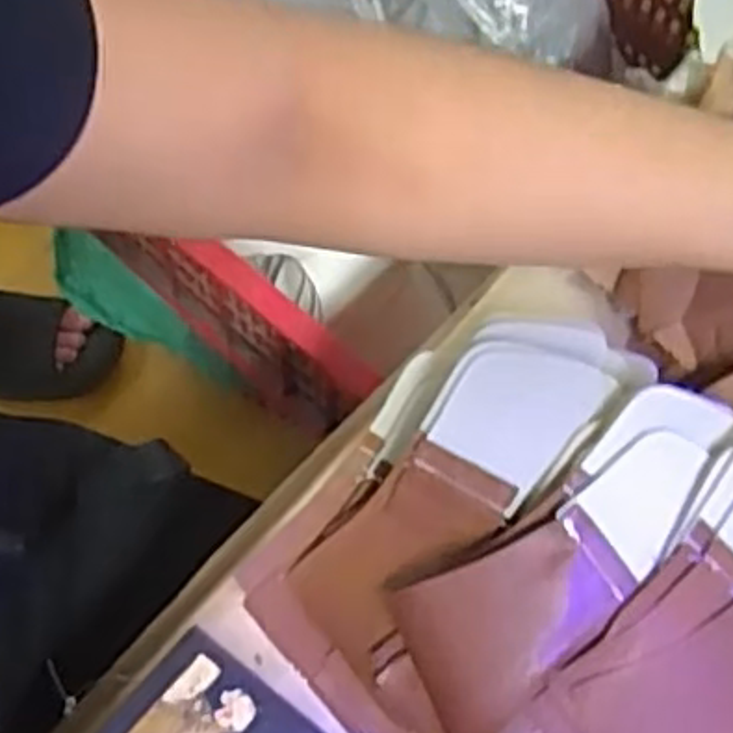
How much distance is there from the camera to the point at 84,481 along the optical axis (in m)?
0.577

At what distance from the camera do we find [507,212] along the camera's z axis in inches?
13.95

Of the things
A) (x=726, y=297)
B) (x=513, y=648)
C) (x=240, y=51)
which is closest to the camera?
(x=240, y=51)

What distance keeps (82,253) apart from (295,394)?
0.217 metres

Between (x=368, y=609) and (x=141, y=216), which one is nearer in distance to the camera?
(x=141, y=216)

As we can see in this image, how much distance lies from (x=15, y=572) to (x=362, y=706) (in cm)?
16.4

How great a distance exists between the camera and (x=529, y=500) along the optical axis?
39.7 centimetres

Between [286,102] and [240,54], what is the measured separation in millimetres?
19

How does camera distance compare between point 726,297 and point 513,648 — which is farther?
point 726,297

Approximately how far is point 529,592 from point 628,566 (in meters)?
0.037

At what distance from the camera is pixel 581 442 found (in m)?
0.405

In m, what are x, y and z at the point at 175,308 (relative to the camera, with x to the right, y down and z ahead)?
(-0.148, -0.044, 0.869)

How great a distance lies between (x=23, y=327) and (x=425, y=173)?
3.048ft

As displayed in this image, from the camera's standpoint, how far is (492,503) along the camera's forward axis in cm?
40.4

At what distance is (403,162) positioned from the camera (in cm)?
34.4

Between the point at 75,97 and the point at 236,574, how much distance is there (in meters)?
0.223

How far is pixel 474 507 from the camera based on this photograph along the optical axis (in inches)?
16.01

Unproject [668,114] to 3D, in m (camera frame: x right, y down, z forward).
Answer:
(0.095, -0.079, 0.355)

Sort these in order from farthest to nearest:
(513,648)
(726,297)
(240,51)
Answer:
1. (726,297)
2. (513,648)
3. (240,51)

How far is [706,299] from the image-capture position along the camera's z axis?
45.8 cm

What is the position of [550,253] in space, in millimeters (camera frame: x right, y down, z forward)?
(61, -37, 370)

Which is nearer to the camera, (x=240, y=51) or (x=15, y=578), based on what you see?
(x=240, y=51)

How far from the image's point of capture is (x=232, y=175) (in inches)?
12.98
